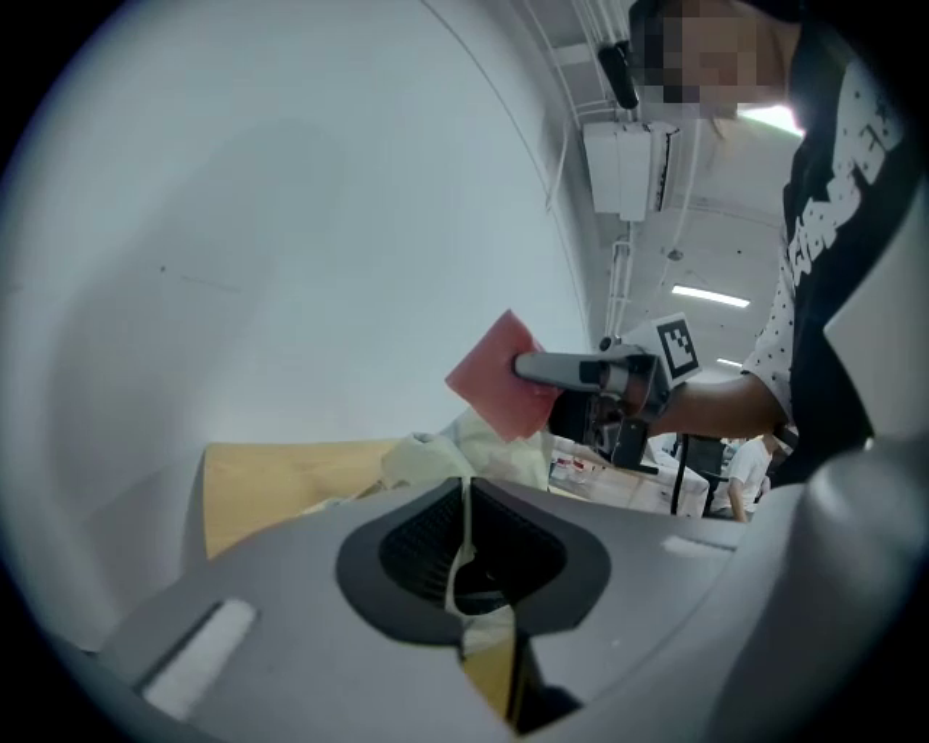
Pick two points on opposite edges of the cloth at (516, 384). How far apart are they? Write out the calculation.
Real span ≈ 10.1 cm
Edge pixels: (476, 346), (549, 414)
Span in pixels = sqrt((549 - 476)^2 + (414 - 346)^2) = 100 px
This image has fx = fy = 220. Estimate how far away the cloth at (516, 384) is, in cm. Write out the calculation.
Distance = focal length * real span / span in pixels = 220 * 10.1 / 100 = 22.2 cm
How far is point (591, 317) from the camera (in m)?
3.468
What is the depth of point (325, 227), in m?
0.320
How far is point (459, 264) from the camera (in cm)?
63.6
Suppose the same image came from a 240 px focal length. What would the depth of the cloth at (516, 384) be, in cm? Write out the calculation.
Distance = focal length * real span / span in pixels = 240 * 10.1 / 100 = 24.2 cm
